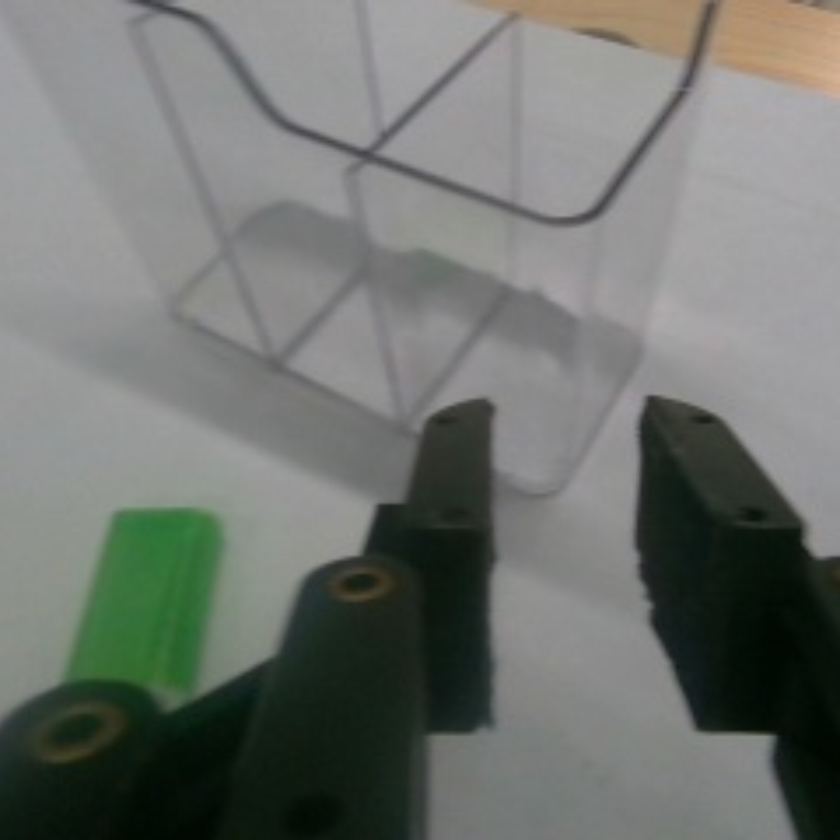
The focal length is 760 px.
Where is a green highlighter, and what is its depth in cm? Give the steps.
Pixel: (141, 628)
Edges: (93, 587), (209, 612)
Size in the image = √((209 − 93)² + (612 − 587)²) = 119 px
Real size ≈ 2.4 cm
Depth = focal length × real size / size in the image = 760 × 2.4 / 119 = 15.3 cm
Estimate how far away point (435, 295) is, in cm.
14.8
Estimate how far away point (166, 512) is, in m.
0.168
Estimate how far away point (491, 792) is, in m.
0.149
